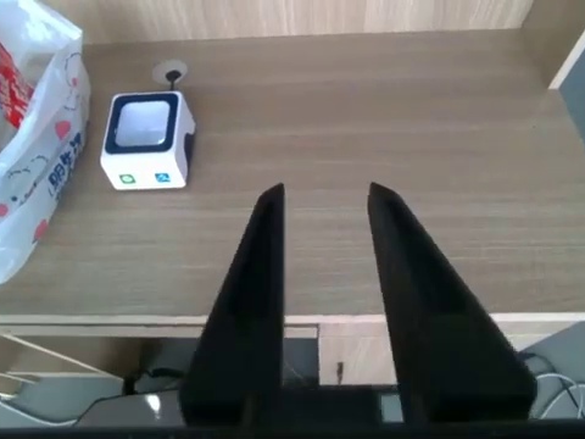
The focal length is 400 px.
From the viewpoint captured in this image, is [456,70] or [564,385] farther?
[564,385]

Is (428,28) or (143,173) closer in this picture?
(143,173)

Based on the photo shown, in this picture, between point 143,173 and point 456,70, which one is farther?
point 456,70

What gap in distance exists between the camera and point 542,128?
553mm

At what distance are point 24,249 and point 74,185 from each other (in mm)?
100

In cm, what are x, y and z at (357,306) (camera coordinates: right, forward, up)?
(7.1, 43.3, -9.4)

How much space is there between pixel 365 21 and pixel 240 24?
0.645 ft

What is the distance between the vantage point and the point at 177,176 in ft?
1.612

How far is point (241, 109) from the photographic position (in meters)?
0.576

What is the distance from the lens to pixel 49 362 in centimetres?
101.3

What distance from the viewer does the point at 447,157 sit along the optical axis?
529 mm

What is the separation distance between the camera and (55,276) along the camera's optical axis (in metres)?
0.449

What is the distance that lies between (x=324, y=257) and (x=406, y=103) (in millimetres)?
275

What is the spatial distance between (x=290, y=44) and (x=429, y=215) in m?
0.366

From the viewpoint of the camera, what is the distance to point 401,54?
24.82 inches

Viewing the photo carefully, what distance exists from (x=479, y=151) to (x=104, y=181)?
0.500 m

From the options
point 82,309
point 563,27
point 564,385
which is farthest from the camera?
point 564,385

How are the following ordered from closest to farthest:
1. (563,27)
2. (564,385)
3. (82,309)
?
(82,309)
(563,27)
(564,385)

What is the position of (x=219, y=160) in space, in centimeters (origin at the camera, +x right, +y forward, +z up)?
(-9.6, 53.0, 7.9)

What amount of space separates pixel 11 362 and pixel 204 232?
0.865 m

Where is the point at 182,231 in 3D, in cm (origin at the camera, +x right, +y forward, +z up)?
(-13.1, 47.6, -1.3)

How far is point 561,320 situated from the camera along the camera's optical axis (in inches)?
16.95

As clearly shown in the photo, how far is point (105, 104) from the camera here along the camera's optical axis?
590mm
